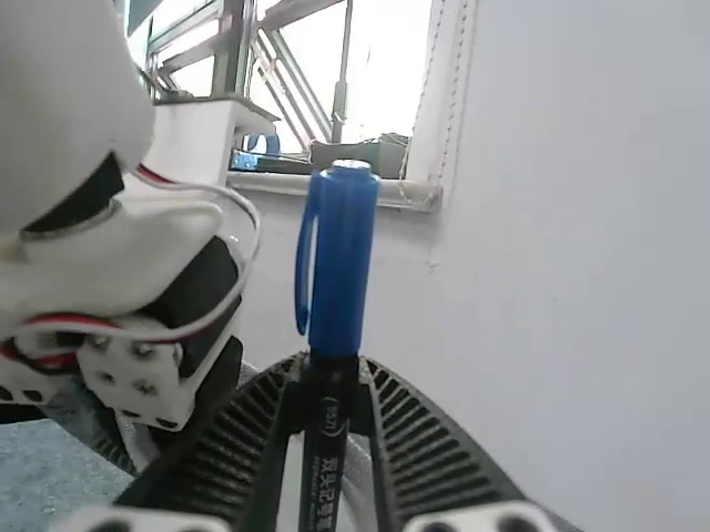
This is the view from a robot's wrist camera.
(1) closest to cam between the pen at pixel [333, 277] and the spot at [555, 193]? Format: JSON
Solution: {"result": "pen at pixel [333, 277]"}
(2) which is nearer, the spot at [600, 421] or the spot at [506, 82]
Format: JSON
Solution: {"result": "spot at [600, 421]"}
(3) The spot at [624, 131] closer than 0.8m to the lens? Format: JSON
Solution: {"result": true}
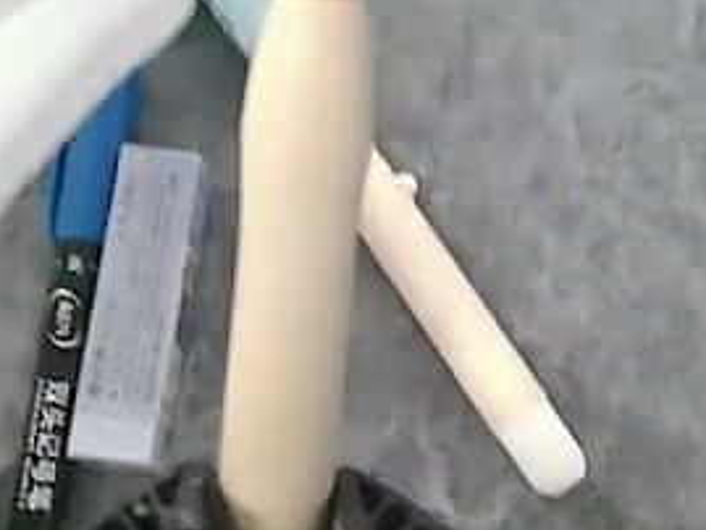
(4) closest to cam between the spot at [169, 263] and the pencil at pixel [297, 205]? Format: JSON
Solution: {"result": "pencil at pixel [297, 205]"}
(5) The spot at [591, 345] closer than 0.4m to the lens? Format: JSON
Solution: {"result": true}
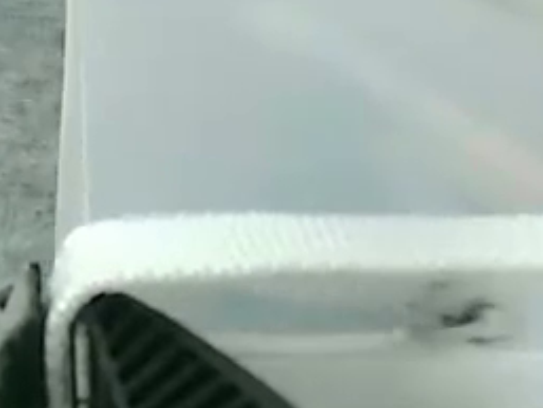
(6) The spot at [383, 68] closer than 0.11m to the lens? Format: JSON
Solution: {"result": false}
